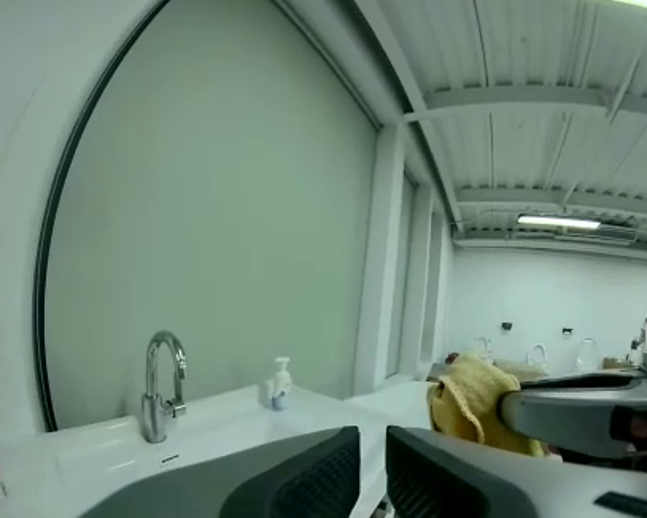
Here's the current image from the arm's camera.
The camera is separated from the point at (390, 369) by 2.1 meters.
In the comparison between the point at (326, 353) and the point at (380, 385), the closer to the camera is the point at (326, 353).
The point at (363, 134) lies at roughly 1.7 meters from the camera.
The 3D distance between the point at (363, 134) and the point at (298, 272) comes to 1.2 meters.
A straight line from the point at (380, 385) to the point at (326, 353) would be 0.6 meters long.
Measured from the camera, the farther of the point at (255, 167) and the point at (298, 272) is the point at (298, 272).
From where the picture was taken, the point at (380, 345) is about 1.5 meters away.
